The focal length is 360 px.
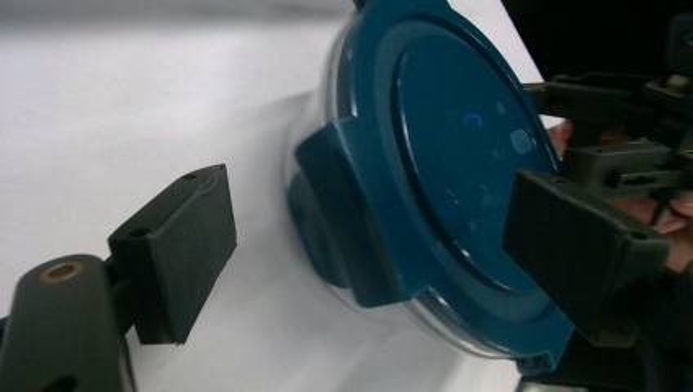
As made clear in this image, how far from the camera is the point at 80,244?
106 mm

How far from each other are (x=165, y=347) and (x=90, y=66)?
3.92 inches

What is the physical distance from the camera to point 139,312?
6.8cm

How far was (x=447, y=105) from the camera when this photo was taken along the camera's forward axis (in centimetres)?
12.9

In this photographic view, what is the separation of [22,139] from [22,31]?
3.8 centimetres

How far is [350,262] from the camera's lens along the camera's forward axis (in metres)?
0.096

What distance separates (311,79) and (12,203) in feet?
0.445

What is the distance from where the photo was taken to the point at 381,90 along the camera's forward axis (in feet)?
0.361

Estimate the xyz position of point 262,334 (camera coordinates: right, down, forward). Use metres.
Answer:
(-0.031, 0.051, 0.131)

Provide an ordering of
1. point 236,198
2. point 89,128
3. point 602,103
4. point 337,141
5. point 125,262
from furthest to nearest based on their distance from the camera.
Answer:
point 602,103, point 236,198, point 89,128, point 337,141, point 125,262

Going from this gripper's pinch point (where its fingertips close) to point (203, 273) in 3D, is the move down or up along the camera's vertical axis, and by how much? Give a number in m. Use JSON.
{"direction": "down", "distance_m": 0.023}

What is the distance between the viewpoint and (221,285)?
0.419 feet

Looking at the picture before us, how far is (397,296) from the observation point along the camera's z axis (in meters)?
0.089

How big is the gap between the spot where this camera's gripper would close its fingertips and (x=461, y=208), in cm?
3.4

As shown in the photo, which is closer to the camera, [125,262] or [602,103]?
[125,262]

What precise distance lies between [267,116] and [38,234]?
0.095 metres

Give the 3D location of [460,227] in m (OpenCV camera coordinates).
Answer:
(0.035, 0.010, 0.110)

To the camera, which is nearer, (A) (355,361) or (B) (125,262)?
(B) (125,262)

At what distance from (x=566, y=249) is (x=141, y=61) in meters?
0.154

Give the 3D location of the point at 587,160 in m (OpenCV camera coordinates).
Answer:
(0.096, -0.014, 0.140)

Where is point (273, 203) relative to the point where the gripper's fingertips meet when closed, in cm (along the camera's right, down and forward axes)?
(-3.6, 0.8, 4.5)

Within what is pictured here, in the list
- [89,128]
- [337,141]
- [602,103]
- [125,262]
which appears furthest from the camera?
[602,103]

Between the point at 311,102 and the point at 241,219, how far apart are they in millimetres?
78

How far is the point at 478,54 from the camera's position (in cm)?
16.3

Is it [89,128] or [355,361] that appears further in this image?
[355,361]

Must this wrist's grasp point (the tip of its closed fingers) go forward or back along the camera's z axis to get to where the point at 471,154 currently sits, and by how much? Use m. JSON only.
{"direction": "forward", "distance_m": 0.022}

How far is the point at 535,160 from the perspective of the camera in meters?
0.163
